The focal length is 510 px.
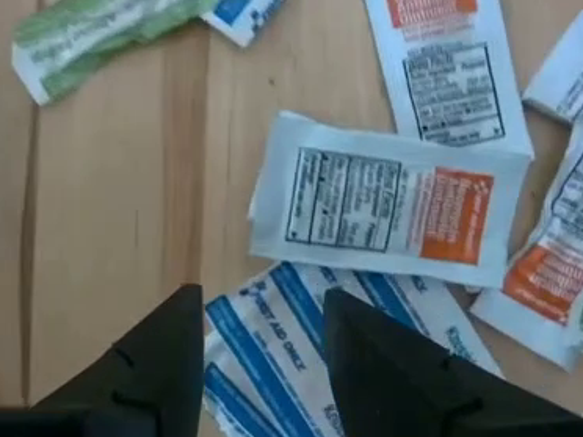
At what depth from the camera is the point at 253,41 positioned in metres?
0.129

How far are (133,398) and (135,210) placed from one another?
73 mm

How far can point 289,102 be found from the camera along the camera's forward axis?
0.130 metres

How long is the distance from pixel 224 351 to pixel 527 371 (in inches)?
2.96

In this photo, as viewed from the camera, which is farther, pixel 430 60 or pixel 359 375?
pixel 430 60

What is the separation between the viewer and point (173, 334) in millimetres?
79

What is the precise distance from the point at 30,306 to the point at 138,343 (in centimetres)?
6.4

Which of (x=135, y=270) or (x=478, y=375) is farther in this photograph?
(x=135, y=270)

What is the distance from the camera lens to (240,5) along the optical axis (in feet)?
0.416

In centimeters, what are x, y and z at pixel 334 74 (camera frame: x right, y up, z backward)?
(1.0, 3.7, -13.1)

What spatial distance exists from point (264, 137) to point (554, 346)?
0.291ft

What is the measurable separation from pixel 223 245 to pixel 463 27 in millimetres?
82

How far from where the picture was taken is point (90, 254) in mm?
124

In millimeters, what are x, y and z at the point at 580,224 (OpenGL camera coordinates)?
(70, -2, -135)

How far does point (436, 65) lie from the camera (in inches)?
5.27

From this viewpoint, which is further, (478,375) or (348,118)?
(348,118)

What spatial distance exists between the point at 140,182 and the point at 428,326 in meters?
0.080

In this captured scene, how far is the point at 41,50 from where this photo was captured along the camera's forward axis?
0.122 m

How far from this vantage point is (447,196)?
13.1 cm

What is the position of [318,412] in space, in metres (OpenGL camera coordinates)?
(0.006, -0.048, -0.127)

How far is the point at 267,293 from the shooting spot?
0.416 ft
